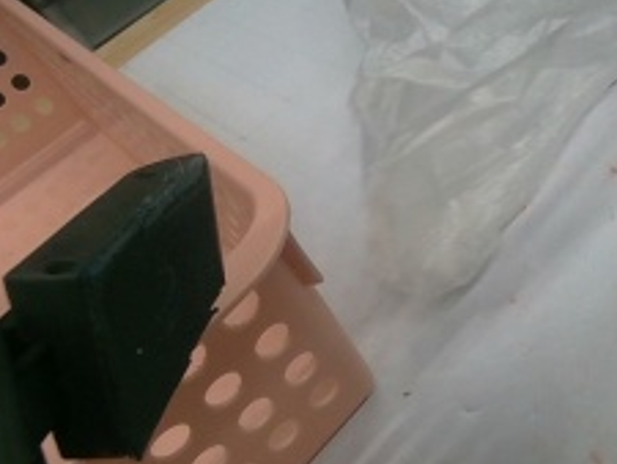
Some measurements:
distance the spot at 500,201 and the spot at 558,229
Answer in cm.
Best guess: 2.5cm.

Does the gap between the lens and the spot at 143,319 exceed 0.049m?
yes

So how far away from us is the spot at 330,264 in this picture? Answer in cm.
Estimated at 22.3cm.

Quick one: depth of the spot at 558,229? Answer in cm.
Maybe 18.9cm.

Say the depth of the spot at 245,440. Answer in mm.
I'd estimate 153mm.

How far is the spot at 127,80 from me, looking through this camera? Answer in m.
0.188m.

